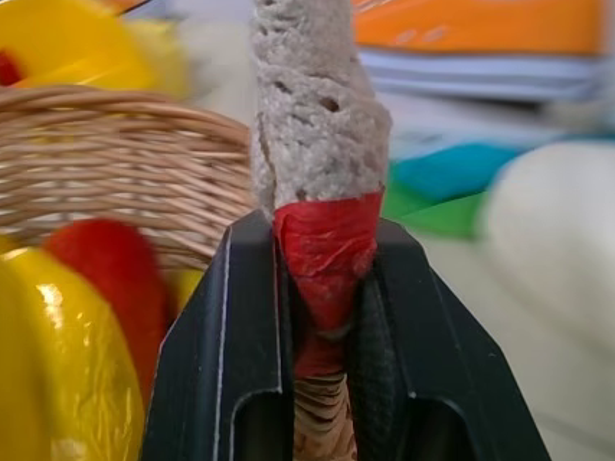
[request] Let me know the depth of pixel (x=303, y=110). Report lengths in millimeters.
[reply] 69 millimeters
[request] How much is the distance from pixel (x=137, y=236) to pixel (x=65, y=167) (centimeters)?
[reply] 5.5 centimeters
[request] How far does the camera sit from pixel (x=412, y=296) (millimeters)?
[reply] 68 millimeters
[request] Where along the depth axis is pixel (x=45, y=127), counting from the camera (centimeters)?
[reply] 22.2 centimeters
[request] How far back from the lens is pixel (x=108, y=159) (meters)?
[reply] 0.227 meters
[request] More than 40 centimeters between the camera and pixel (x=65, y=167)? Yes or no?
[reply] no
